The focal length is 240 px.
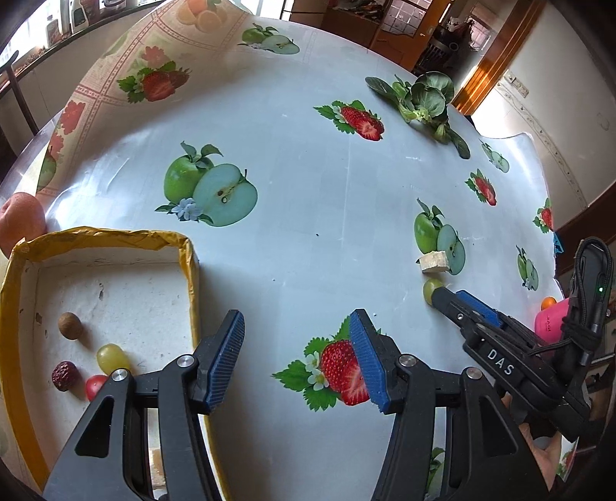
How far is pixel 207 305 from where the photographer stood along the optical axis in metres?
0.16

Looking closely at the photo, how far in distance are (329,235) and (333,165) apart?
2.94 inches

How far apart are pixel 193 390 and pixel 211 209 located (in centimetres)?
15.9

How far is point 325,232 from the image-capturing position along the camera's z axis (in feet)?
0.69

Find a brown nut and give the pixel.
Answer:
(70, 325)

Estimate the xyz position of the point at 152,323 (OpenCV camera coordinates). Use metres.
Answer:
(-0.114, 0.054, 0.142)

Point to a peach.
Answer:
[21, 222]

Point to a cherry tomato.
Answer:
[95,387]

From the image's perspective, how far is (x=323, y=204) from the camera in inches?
8.55

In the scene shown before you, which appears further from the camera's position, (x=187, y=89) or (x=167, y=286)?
(x=187, y=89)

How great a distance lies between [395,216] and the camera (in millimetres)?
236

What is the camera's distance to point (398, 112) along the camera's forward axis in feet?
0.98

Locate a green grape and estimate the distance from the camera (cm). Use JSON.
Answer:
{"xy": [111, 356], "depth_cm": 10.8}

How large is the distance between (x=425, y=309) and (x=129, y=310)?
0.865ft

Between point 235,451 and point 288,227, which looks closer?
point 235,451

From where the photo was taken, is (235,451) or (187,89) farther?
(187,89)

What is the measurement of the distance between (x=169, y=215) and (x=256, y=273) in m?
0.09

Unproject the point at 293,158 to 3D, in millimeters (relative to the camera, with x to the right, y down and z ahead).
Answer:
(-13, -90, 219)

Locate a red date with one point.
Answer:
(66,375)

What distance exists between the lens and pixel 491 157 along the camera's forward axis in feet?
1.26

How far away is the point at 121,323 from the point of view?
0.13 m

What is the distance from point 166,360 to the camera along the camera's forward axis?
134mm
